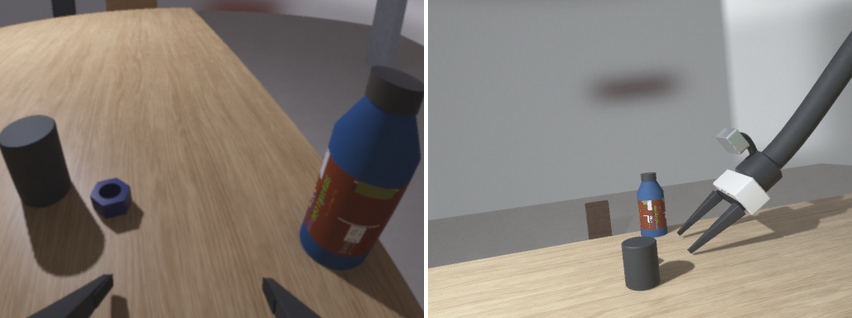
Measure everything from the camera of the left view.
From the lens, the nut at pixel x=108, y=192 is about 21.6 cm away.
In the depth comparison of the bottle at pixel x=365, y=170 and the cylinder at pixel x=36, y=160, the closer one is the bottle.
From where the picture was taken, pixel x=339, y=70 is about 235.7 cm away.
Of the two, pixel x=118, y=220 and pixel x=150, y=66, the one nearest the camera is pixel x=118, y=220.
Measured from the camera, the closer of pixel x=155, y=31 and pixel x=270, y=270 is pixel x=270, y=270.
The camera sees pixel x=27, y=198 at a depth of 19.7 cm.
